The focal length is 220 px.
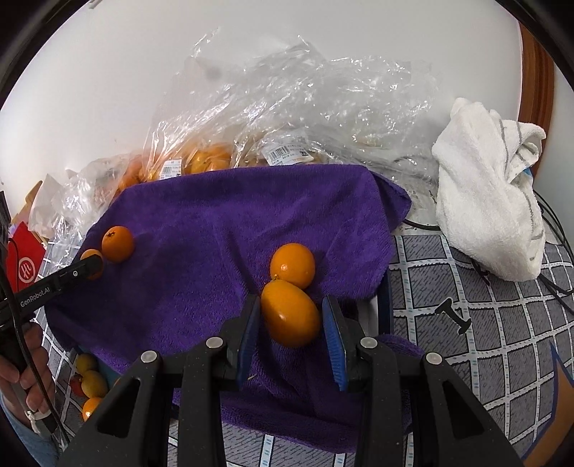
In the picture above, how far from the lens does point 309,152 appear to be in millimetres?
228

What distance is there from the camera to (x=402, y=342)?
89 mm

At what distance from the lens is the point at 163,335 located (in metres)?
0.140

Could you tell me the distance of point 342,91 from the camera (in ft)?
0.726

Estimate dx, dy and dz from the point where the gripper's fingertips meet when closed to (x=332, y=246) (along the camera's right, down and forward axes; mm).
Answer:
(30, -35, 38)

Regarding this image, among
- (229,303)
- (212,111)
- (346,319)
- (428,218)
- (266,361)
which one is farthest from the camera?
(212,111)

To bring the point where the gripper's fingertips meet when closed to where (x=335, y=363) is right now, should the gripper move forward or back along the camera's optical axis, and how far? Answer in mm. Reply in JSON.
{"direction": "back", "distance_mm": 50}

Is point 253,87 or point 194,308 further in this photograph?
point 253,87

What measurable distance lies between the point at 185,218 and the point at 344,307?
0.630ft

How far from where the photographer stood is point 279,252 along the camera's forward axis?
146 mm

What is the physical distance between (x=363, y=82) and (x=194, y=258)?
272mm

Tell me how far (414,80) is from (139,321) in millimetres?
404

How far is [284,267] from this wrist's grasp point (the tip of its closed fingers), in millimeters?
24

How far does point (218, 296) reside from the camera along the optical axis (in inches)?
6.20

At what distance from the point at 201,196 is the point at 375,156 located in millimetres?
211

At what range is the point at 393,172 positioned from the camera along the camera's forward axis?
23.1cm

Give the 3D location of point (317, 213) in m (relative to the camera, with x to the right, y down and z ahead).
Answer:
(0.023, -0.027, 0.193)

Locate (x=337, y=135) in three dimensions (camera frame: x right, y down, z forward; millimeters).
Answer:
(57, -132, 243)

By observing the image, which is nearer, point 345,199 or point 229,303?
point 229,303

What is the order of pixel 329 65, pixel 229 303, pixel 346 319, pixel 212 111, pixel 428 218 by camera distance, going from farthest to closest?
pixel 212 111, pixel 329 65, pixel 428 218, pixel 229 303, pixel 346 319

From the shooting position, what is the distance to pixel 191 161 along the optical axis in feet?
0.898

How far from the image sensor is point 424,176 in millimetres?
220

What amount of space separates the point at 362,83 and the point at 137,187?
1.061 feet

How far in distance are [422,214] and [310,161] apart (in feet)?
0.434

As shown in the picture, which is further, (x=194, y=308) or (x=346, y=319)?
(x=194, y=308)

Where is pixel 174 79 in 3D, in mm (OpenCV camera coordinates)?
(-185, -262, 240)

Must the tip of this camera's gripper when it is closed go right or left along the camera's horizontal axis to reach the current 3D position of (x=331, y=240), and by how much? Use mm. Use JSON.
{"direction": "right", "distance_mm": 30}
